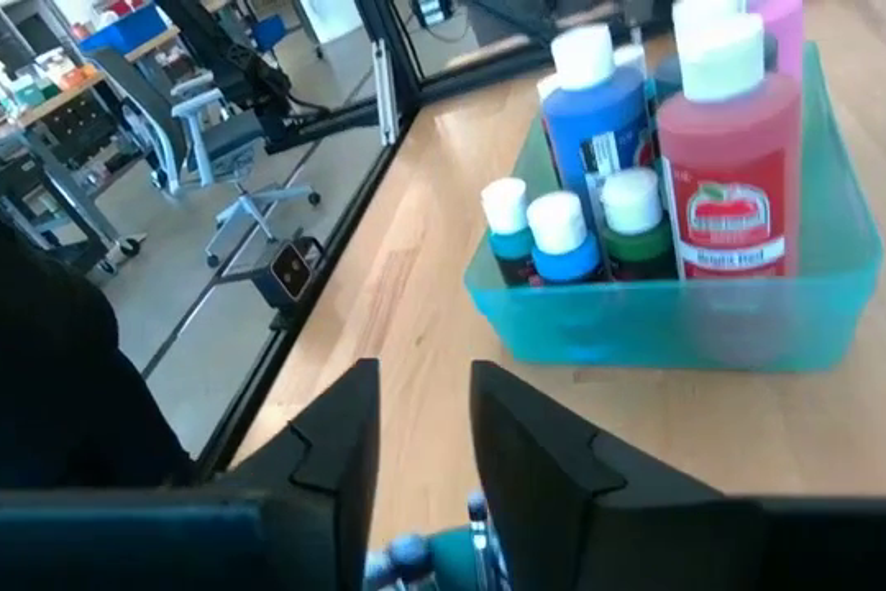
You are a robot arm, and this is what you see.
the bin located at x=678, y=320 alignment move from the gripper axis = 13.5 centimetres to the right / 4.9 centimetres down
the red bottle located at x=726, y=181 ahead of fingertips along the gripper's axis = 12.0 centimetres
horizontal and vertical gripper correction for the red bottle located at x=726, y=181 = 12.9 centimetres to the right / 2.2 centimetres up
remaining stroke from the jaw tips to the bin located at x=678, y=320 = 14.2 centimetres
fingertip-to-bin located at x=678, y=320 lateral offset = 13.5 centimetres to the right
